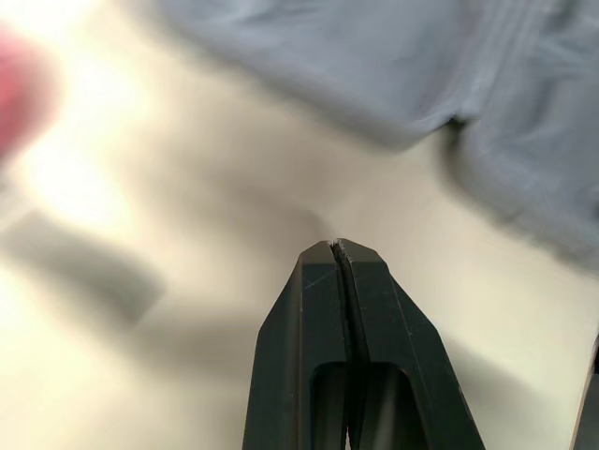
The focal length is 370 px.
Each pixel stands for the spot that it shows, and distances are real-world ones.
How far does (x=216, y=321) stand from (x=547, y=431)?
0.332 feet

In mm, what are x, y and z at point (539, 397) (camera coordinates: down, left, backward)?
(52, -72, -109)

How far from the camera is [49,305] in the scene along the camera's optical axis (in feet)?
0.334

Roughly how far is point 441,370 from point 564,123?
0.129 metres

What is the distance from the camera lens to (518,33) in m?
0.142

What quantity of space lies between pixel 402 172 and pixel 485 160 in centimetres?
2.8

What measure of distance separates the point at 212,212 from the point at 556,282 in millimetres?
116

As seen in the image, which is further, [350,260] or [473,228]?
[473,228]

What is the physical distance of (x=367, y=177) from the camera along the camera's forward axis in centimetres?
12.6

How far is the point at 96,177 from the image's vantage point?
0.116 m

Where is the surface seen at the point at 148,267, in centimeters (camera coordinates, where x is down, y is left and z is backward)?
(1.3, 4.5, -10.8)

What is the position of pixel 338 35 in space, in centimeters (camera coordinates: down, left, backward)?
(-7.2, -1.5, -14.0)

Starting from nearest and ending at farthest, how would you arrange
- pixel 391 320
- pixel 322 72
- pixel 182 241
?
pixel 391 320 → pixel 182 241 → pixel 322 72

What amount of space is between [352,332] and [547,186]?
0.108 meters

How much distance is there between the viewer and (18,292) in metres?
0.102

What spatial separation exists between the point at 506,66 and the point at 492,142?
0.033 metres

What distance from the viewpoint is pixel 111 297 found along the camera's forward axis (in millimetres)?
104

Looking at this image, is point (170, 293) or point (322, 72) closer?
point (170, 293)

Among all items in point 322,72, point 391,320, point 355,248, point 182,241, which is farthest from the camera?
point 322,72

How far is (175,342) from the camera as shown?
10.0cm

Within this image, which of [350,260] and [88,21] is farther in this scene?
[88,21]

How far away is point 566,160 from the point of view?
0.440ft

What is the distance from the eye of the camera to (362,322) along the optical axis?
63 mm
